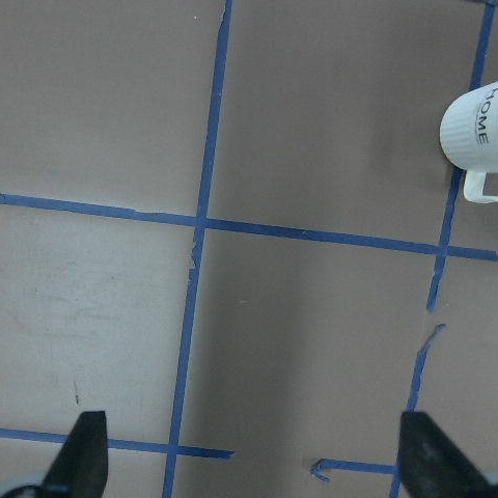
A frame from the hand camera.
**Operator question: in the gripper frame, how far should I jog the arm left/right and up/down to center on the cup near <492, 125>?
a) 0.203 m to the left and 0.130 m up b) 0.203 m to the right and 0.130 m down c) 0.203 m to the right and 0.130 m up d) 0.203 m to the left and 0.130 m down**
c

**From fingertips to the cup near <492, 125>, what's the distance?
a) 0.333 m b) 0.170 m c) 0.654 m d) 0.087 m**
a

